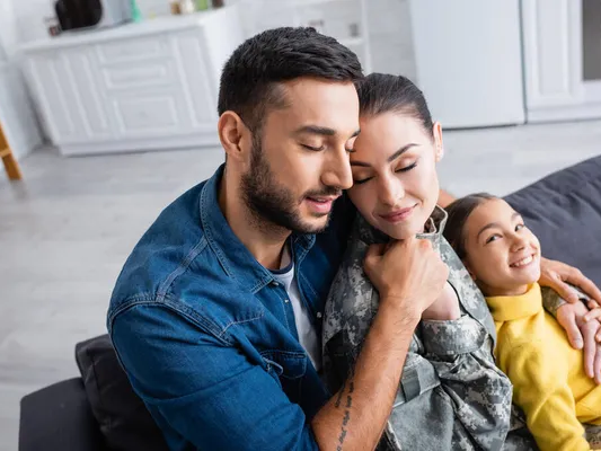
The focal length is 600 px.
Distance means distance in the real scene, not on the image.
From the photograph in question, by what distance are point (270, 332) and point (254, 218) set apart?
20 centimetres

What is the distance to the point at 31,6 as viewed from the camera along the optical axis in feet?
15.9

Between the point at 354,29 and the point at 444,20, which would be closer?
the point at 444,20

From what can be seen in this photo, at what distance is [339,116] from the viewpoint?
97cm

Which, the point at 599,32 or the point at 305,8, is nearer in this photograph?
the point at 599,32

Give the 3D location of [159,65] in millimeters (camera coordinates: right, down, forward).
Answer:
(-978, -1107, 4136)

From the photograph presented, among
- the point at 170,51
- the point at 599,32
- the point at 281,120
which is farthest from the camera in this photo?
the point at 170,51

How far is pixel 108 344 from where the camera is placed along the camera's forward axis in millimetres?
1264

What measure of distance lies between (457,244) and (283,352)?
45cm

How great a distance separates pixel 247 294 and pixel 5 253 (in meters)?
2.84

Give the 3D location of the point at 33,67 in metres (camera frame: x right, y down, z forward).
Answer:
(-2.00, -1.18, 4.45)

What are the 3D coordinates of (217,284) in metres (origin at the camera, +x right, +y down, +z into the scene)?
(-0.14, 0.10, 1.01)

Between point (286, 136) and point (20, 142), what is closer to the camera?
point (286, 136)

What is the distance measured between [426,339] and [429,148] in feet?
1.16

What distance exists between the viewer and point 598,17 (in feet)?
10.5

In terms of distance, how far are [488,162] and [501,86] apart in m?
0.56

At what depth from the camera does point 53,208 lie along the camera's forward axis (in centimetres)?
385

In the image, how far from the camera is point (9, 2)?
15.9 ft

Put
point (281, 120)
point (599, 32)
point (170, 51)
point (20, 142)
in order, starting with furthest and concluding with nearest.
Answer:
point (20, 142)
point (170, 51)
point (599, 32)
point (281, 120)

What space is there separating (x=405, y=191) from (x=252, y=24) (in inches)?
144

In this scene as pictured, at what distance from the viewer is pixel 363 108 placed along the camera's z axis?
3.46ft

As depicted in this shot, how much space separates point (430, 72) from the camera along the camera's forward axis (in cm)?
362

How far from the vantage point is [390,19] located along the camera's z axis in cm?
402
